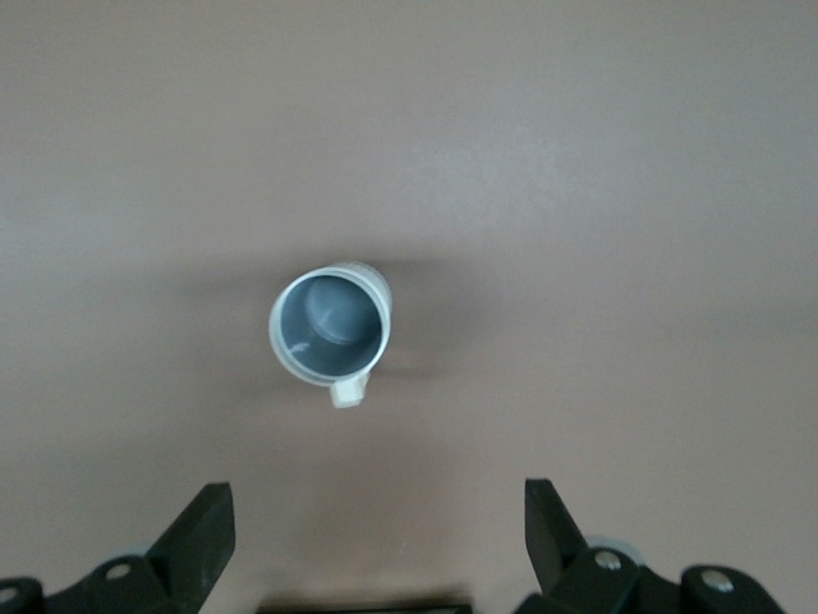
Along the gripper's pointing direction, the cup lies ahead of the fingertips by 284 mm.
Going by the hand-eye camera, the hand must shift toward the cup up.
The side of the gripper that the cup is on is the left.
